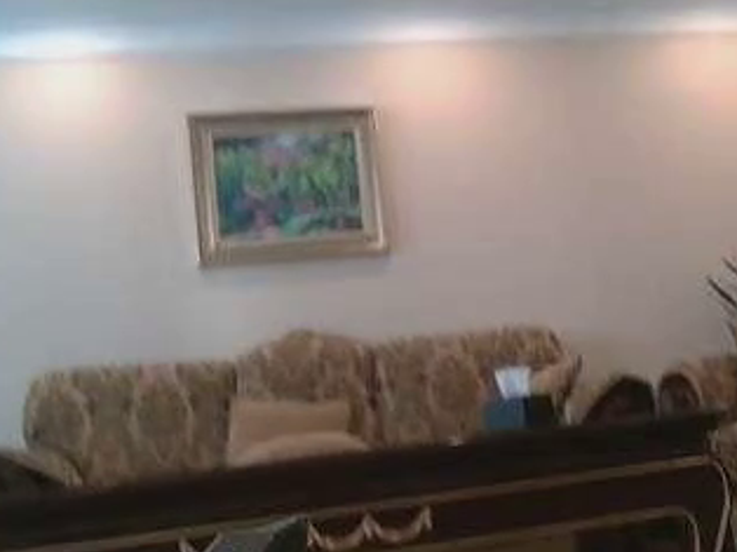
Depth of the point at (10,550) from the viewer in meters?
1.63m
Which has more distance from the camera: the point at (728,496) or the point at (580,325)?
The point at (580,325)
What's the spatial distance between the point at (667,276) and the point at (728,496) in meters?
2.44m
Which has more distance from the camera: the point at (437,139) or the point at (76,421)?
The point at (437,139)
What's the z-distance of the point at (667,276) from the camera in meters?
4.08m
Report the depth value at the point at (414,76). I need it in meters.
4.20m
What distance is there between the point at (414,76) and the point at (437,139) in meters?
0.31m
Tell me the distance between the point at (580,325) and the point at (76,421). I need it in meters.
2.09m
